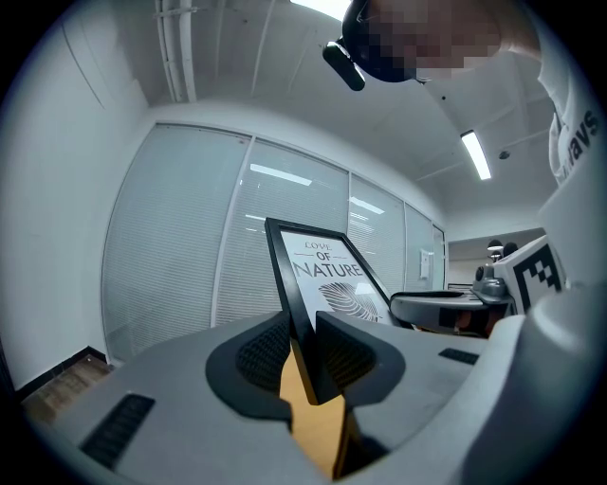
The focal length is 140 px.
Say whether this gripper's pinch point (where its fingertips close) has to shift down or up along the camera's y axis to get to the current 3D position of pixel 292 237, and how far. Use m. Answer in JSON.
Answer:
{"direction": "up", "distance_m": 0.060}

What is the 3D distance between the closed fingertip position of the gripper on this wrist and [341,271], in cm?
6.3

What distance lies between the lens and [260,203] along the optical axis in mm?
1155

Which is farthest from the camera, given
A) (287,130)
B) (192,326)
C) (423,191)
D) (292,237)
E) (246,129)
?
(423,191)

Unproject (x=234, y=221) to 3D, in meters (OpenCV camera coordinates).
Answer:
(-0.551, -0.172, 1.060)

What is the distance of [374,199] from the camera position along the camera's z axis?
1.697 m

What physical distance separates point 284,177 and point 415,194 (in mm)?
2490

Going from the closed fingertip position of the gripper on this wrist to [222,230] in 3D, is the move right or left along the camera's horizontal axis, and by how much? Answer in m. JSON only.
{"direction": "left", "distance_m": 0.641}

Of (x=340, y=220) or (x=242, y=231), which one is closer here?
(x=242, y=231)

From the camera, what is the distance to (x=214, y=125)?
1.019 m

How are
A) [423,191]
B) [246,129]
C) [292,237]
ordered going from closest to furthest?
[292,237], [246,129], [423,191]

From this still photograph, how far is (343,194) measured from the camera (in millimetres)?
1506

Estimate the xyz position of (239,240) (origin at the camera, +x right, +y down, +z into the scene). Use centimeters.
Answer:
(-50.7, -2.1, 106.1)

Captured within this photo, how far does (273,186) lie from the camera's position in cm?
121.4

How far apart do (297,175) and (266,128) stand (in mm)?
647

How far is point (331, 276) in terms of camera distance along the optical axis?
0.487 ft

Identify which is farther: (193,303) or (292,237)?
(193,303)

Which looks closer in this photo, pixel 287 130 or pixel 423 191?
pixel 287 130

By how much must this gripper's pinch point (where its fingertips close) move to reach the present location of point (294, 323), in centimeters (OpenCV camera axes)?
(-1.6, 1.1, -0.6)

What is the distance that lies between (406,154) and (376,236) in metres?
2.005

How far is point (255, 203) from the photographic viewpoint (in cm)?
113.9

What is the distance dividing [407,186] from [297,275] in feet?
9.480

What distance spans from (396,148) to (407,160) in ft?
1.195

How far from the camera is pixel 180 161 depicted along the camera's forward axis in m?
0.907

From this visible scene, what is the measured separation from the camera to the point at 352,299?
13.9 centimetres

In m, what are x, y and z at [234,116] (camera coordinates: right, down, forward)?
(-0.728, -1.325, 1.118)

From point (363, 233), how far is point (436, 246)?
226.9 centimetres
